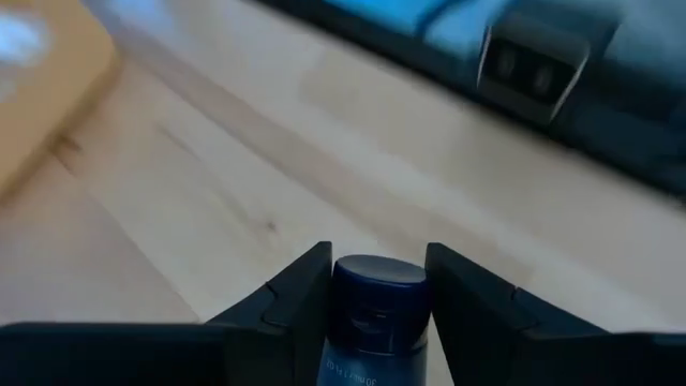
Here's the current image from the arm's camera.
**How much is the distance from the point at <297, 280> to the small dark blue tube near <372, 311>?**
around 2.5 centimeters

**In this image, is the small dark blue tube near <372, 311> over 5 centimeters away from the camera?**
yes

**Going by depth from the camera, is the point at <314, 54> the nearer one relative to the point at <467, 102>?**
no

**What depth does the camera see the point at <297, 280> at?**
around 7.7 centimeters

